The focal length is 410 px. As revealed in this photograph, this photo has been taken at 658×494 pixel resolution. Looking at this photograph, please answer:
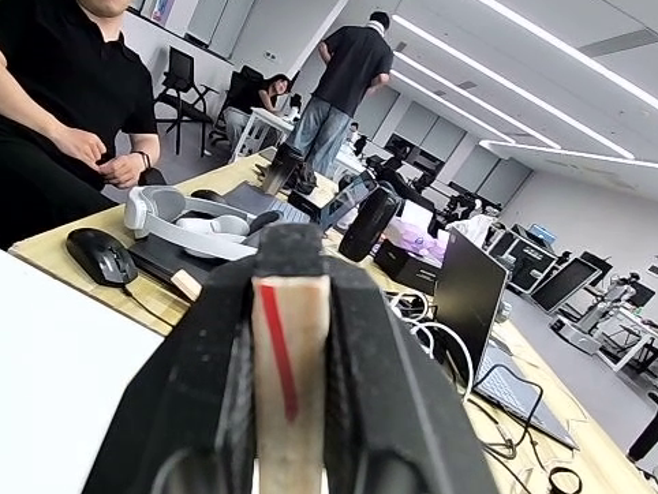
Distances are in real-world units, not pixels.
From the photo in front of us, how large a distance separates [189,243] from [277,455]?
21.48 inches

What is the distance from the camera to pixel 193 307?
0.071 meters

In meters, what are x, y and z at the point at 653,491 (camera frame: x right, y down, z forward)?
(0.644, 0.490, 0.864)

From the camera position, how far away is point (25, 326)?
0.385 m

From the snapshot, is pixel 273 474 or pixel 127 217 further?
pixel 127 217

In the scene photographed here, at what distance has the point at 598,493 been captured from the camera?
73.2 cm

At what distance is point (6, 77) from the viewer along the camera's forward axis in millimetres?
901

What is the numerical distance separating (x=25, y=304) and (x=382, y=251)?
39.62 inches

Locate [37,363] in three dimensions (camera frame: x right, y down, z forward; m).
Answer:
(-0.267, 0.107, 0.356)

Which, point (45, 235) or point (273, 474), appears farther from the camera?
point (45, 235)

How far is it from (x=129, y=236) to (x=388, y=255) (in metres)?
0.821

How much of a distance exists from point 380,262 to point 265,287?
1.236 m

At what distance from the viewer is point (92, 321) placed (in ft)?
1.448

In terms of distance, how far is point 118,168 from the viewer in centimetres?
107.1

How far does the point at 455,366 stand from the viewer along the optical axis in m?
0.856

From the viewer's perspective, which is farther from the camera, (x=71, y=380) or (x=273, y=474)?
(x=71, y=380)

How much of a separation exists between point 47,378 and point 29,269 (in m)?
0.174

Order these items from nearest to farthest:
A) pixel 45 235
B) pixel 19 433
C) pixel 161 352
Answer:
pixel 161 352, pixel 19 433, pixel 45 235

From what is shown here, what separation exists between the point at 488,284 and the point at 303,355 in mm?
844

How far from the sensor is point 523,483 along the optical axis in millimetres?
639

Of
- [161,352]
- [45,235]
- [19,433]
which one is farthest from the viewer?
[45,235]

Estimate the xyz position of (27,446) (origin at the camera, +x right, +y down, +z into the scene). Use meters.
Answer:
(-0.227, 0.151, 0.291)

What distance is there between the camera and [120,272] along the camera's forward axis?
0.513 metres
